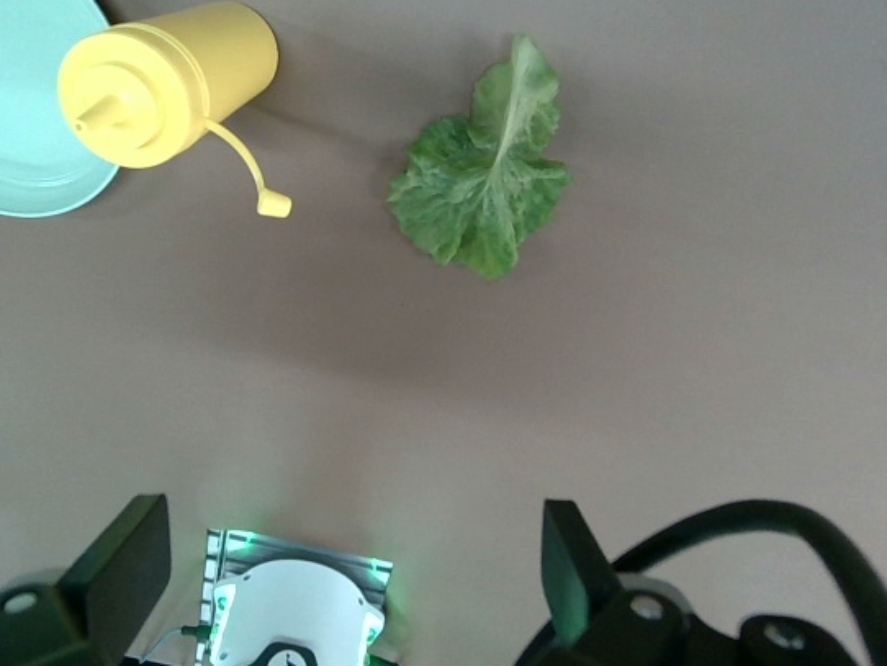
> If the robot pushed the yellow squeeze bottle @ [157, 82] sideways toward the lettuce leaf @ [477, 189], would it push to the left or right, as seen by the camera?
Right.
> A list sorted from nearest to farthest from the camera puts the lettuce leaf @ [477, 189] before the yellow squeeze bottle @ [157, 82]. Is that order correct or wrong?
Wrong.
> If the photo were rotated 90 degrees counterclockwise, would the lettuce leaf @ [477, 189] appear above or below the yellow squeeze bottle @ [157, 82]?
Above.
